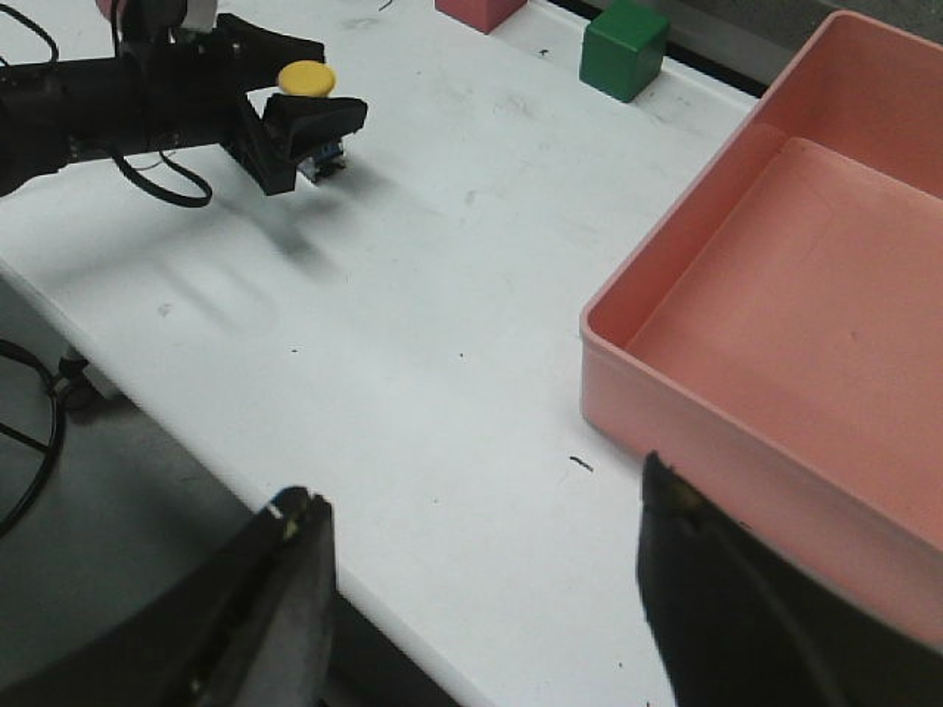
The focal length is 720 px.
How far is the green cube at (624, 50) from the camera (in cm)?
58.1
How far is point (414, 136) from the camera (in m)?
0.565
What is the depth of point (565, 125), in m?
0.568
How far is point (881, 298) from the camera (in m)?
0.472
